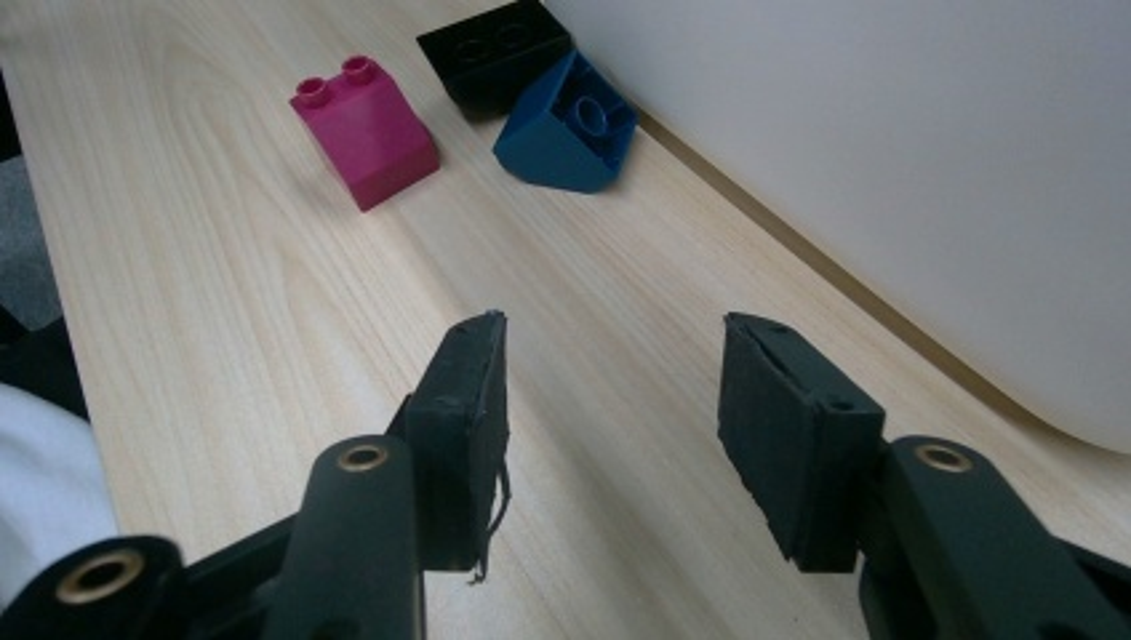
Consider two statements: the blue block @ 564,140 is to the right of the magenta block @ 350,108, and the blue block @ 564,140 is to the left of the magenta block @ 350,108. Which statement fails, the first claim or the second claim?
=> the second claim
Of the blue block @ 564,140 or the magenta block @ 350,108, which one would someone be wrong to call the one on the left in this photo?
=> the blue block
